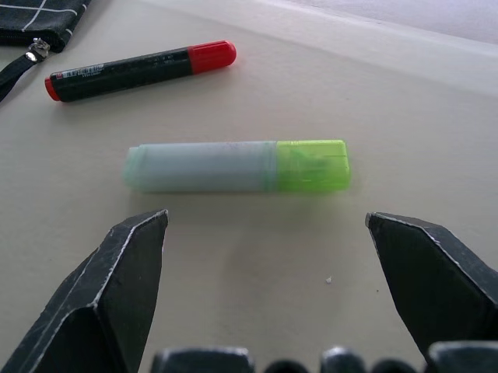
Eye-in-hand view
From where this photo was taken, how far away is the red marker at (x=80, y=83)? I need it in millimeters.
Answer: Around 181 millimeters.
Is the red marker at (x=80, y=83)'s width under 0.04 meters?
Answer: Yep.
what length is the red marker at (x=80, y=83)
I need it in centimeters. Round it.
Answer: Around 11 centimeters.
